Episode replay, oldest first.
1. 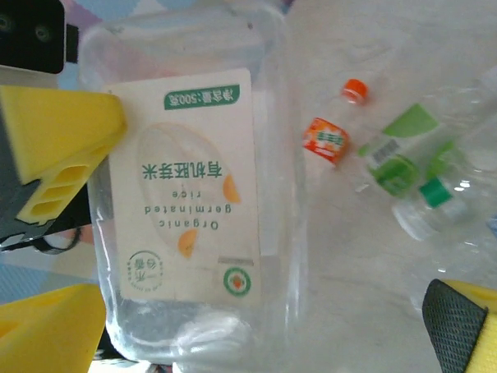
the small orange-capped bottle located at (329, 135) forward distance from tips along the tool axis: 30 centimetres
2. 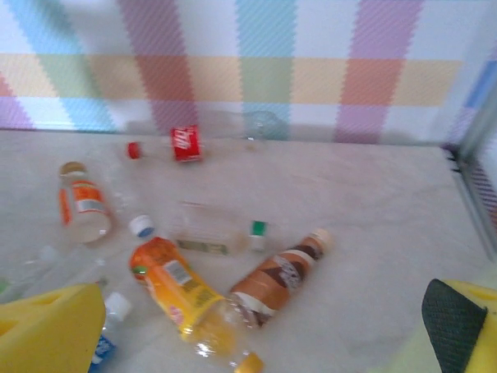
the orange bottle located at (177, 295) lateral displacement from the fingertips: Left: 10 centimetres
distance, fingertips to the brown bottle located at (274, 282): 30 centimetres
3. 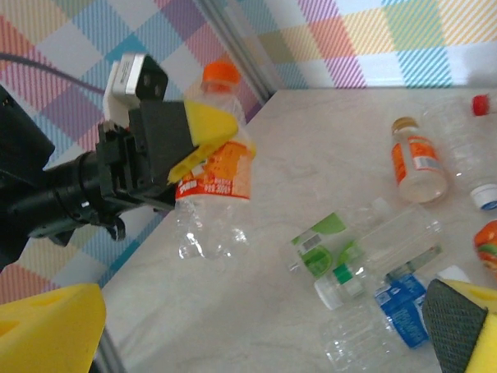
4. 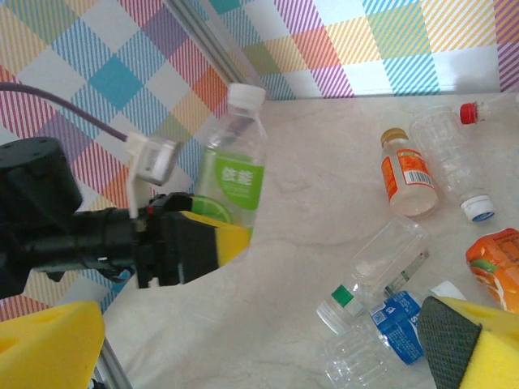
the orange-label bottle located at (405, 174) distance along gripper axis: 32 centimetres
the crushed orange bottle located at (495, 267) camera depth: 30 centimetres
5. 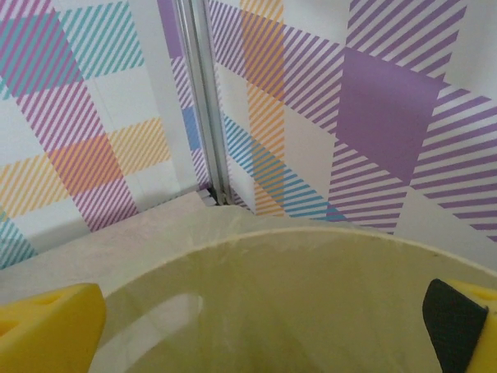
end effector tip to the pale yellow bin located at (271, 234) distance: 7 centimetres
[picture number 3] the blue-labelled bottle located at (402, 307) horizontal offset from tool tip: Right: 14 centimetres
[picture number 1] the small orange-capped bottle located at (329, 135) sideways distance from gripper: Right: 8 centimetres
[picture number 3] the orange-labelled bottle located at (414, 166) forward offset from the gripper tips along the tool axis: 31 centimetres
